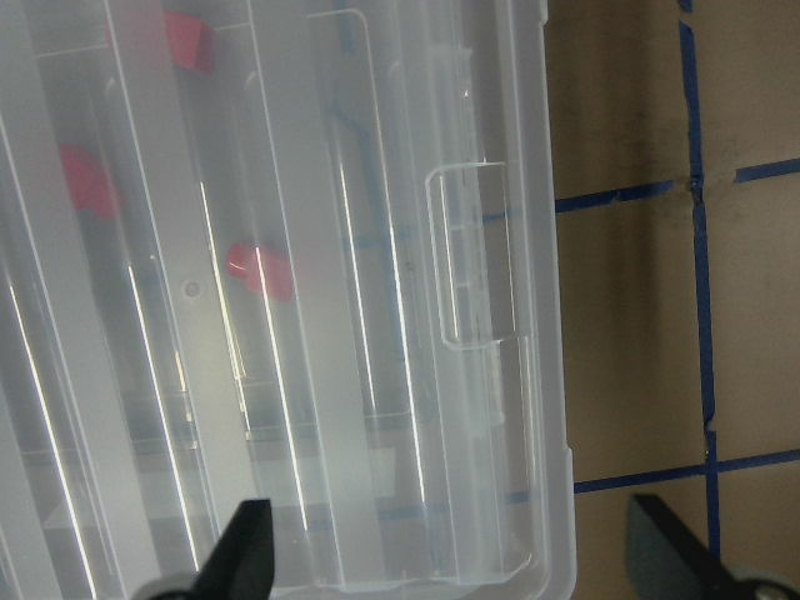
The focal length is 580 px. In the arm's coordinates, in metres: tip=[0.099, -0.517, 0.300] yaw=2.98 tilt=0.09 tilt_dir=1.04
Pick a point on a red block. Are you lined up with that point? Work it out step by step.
Red block: pixel (190, 38)
Going straight down, the gripper lands at: (431, 306)
Offset right in the image ≈ -0.113 m
Offset up in the image ≈ 0.161 m
Image right, in the arm's axes = (cos(yaw), sin(yaw)) = (cos(2.98), sin(2.98)) = (-0.987, 0.161)
Image up, in the arm's axes = (-sin(yaw), cos(yaw)) = (-0.161, -0.987)
Move = offset right × image right + offset up × image up = -0.113 × (-0.987, 0.161) + 0.161 × (-0.161, -0.987) = (0.086, -0.177) m
Target = tip + move = (0.099, -0.517) + (0.086, -0.177) = (0.185, -0.694) m
Distance to move = √(0.086² + (-0.177)²) = 0.197 m
Lined up (within 0.02 m)? 0.197 ≥ 0.02, so no
